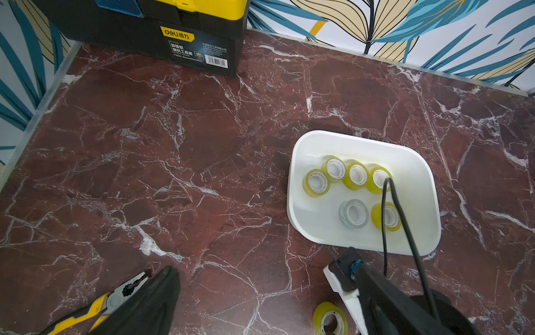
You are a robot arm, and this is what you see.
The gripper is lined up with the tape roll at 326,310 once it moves 8.8 cm right and 21.8 cm down.
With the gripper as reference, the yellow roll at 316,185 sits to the right.
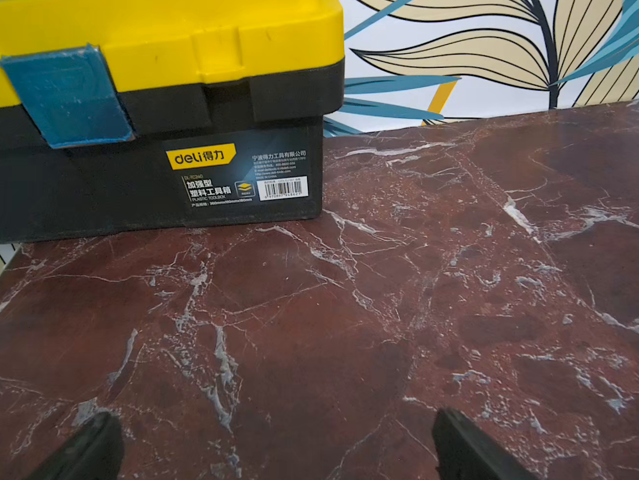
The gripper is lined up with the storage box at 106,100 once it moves 11.0 cm left and 6.6 cm up.
